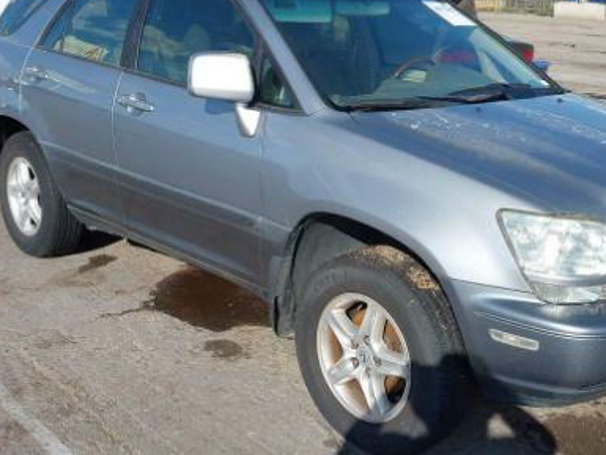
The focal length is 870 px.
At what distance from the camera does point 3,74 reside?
17.7ft

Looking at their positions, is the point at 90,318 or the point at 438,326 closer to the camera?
the point at 438,326

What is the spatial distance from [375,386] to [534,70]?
6.85 feet

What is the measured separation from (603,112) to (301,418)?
1.95 meters

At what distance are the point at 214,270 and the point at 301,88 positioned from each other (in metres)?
1.03

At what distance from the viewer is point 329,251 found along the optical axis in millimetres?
3586

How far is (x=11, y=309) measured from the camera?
15.7 feet

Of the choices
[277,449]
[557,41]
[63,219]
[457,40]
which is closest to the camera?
[277,449]

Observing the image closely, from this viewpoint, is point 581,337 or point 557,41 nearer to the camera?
point 581,337

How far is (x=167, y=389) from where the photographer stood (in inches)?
154

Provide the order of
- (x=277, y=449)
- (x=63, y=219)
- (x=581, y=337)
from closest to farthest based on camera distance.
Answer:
(x=581, y=337)
(x=277, y=449)
(x=63, y=219)

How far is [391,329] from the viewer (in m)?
3.33

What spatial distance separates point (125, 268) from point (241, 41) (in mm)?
2030

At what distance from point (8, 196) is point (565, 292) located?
12.9 feet

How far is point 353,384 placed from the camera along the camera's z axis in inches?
139

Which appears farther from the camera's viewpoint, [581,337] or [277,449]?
[277,449]

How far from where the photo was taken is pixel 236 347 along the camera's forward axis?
14.2 feet

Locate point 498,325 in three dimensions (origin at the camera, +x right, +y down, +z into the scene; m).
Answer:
(0.65, 0.32, 2.86)

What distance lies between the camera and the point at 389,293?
10.2 feet

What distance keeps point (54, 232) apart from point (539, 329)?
3.38 metres

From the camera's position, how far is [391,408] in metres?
3.34

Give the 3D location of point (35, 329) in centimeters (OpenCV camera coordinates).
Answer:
(-135, 52, 454)

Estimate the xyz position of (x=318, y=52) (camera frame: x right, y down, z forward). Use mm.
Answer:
(70, -763, 3798)
